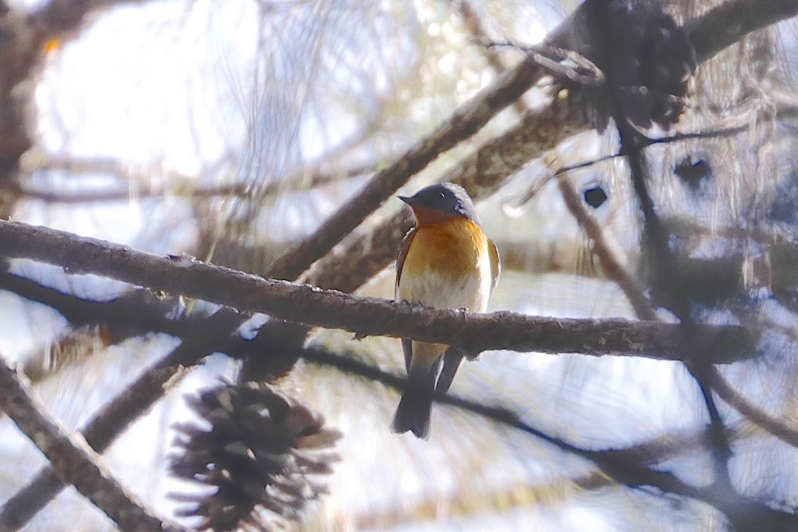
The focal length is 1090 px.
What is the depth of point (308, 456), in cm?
35.5
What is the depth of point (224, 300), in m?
0.35
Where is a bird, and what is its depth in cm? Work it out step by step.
Location: (439, 283)
Opposite edges: (417, 436), (455, 185)
Size in pixels = sqrt((455 - 417)**2 + (436 - 185)**2) = 254 px
Real size ~ 12.0 cm
Distance = focal length * real size / size in pixels = 1090 * 12.0 / 254 = 51.5 cm
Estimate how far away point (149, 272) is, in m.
0.36
